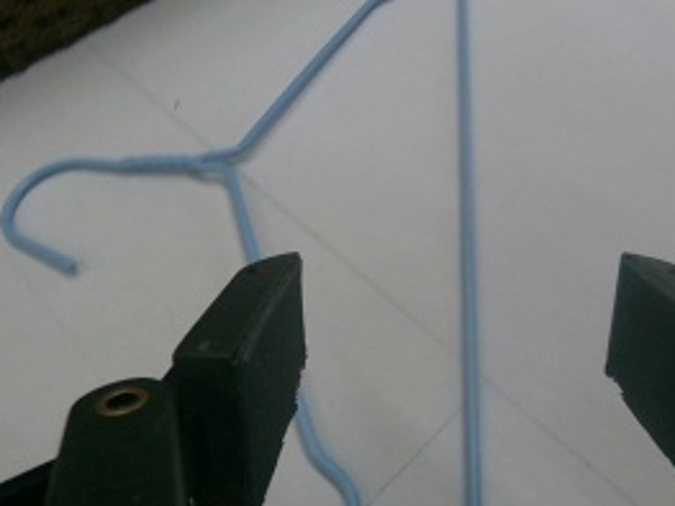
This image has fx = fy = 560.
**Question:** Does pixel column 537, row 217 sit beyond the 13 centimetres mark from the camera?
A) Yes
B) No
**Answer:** A

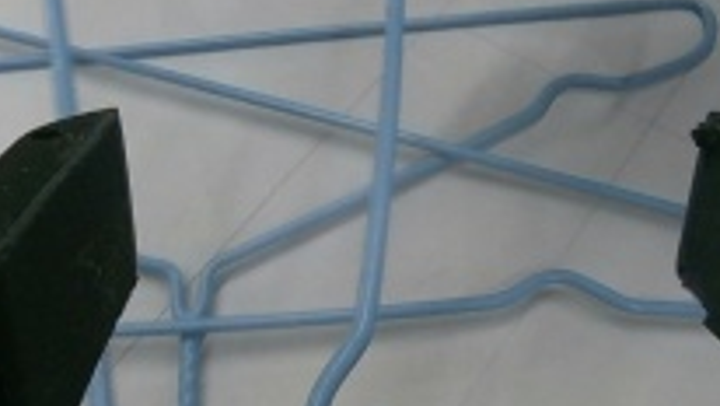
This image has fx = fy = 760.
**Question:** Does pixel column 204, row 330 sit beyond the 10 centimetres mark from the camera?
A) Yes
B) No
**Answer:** A

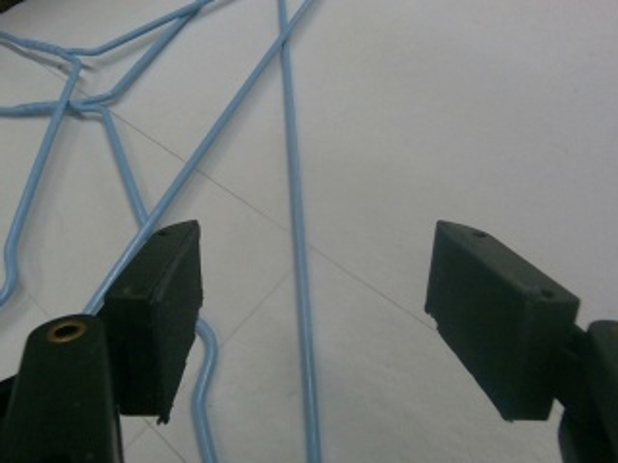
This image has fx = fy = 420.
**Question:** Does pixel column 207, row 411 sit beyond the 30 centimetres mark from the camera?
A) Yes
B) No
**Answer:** B

